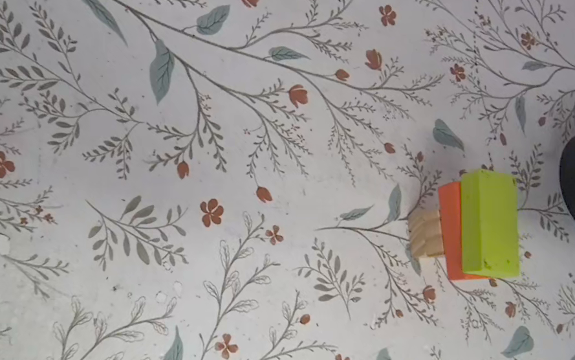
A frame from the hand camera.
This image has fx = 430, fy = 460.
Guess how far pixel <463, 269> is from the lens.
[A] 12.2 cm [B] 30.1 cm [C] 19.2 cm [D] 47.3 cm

B

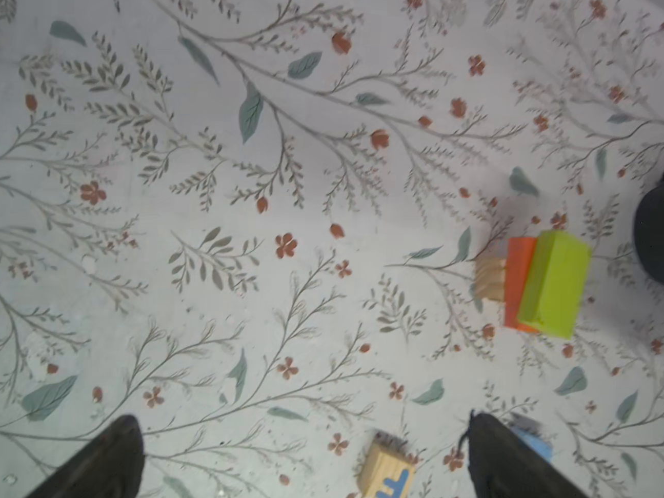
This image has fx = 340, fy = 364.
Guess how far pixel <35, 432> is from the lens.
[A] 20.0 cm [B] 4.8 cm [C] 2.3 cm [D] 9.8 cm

A

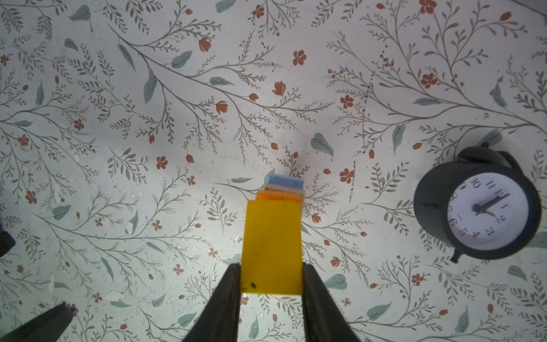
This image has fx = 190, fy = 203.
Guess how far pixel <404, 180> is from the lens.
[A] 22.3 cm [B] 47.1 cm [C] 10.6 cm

A

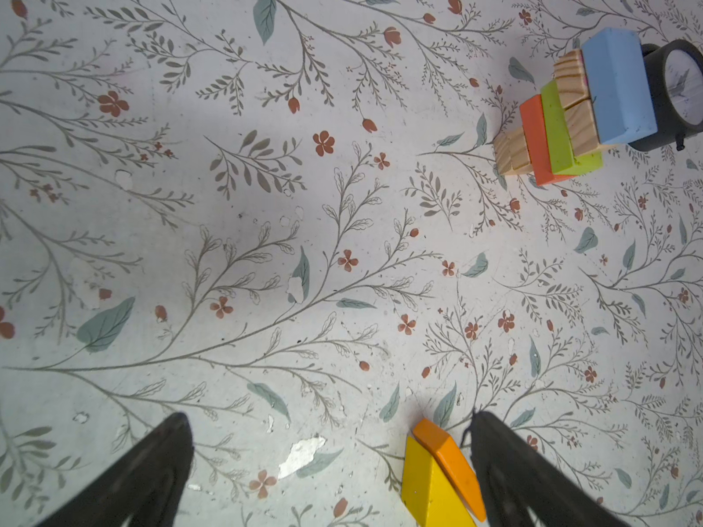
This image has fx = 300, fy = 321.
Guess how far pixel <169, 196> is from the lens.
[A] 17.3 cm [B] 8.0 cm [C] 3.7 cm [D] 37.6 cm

A

